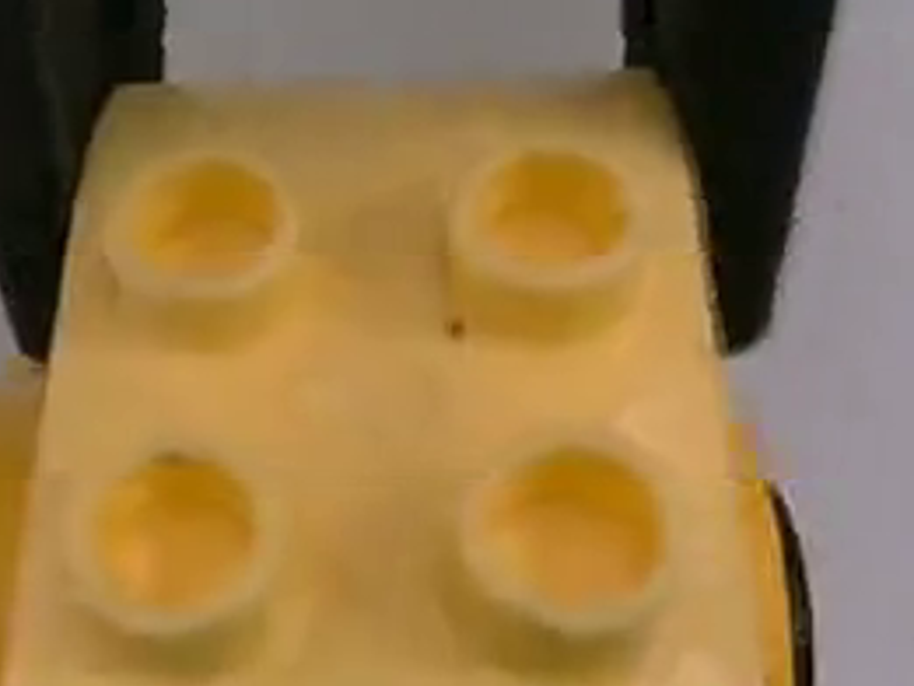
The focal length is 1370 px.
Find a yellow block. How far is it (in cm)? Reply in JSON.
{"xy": [386, 561], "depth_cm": 6.2}
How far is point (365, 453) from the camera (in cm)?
6.5
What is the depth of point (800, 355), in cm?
13.3
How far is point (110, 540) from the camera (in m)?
0.06
